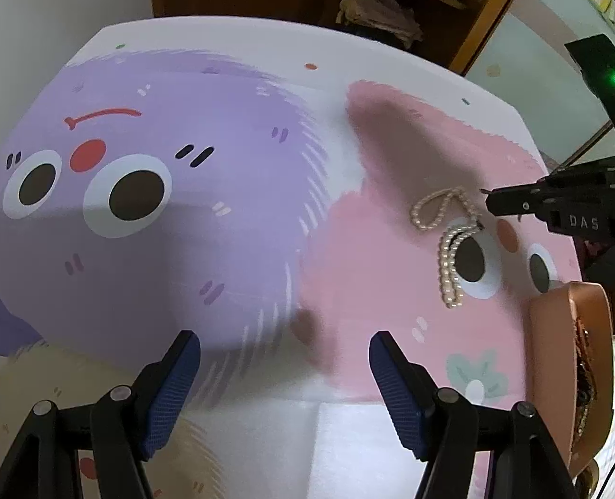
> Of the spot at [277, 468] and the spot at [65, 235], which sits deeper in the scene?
the spot at [65, 235]
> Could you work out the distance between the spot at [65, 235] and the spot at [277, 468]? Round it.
20 centimetres
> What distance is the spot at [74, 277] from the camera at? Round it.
14 centimetres
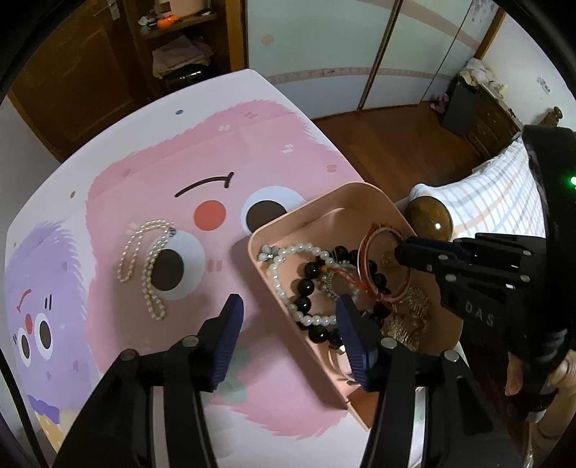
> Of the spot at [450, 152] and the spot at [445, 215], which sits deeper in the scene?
the spot at [450, 152]
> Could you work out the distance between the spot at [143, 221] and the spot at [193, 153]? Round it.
10 centimetres
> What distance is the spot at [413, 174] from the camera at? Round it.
113 centimetres
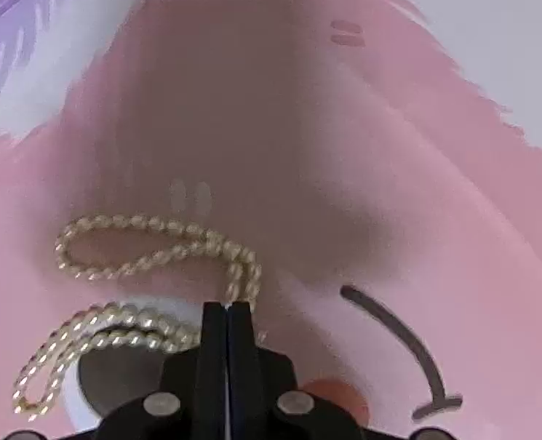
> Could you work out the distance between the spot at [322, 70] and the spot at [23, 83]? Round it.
12 centimetres
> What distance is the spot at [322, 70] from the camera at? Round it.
17 centimetres
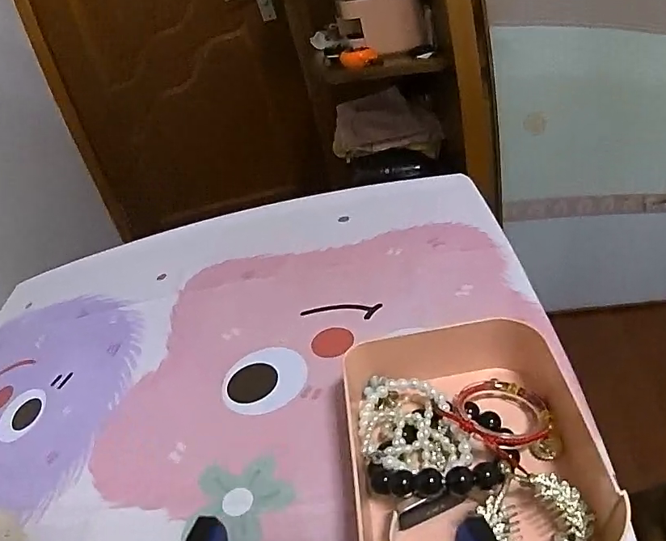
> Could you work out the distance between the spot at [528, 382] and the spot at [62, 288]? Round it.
58 centimetres
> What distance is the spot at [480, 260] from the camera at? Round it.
44 centimetres
